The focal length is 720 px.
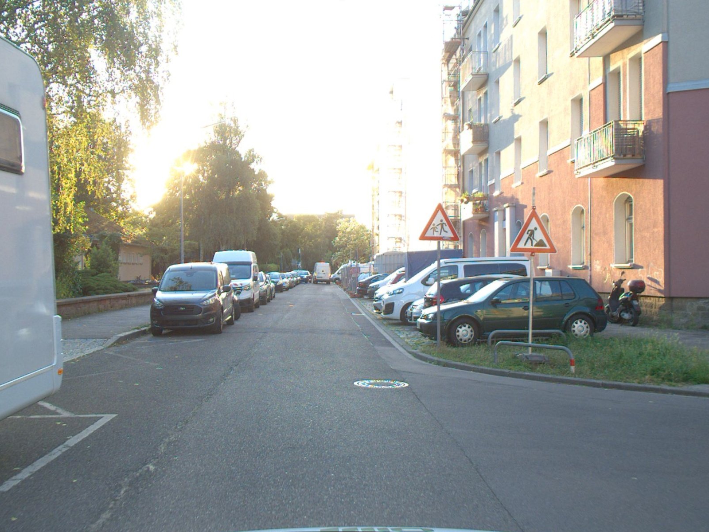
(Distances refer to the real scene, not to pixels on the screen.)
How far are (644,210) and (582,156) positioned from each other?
2.98 metres

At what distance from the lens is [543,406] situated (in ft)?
28.1

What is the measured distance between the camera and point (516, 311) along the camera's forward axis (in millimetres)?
15152

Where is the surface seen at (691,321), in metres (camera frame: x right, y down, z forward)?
(8.31, 1.31, 17.83)

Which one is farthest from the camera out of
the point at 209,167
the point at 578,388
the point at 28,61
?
the point at 209,167

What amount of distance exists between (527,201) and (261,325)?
47.6ft

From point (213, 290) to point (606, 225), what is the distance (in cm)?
1194

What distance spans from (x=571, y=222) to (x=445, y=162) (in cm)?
1868

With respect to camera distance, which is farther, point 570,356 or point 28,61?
point 570,356

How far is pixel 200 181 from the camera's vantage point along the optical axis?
58.8 metres

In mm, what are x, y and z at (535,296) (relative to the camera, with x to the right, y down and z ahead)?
(3850, 620, 15315)

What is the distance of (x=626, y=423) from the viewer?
765 cm

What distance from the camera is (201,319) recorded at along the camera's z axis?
1760 cm

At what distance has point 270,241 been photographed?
258 feet

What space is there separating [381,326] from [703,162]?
32.6 ft

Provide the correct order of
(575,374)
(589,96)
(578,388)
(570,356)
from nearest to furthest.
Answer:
(578,388) < (575,374) < (570,356) < (589,96)

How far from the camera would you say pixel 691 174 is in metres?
17.8

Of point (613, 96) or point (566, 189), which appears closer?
point (613, 96)

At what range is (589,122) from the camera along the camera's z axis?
23.6m

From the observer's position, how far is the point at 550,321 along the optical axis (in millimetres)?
15289

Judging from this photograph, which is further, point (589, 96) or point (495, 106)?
point (495, 106)

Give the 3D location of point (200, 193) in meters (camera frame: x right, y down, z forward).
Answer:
(-13.19, -5.89, 61.04)

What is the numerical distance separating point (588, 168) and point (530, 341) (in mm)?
8467
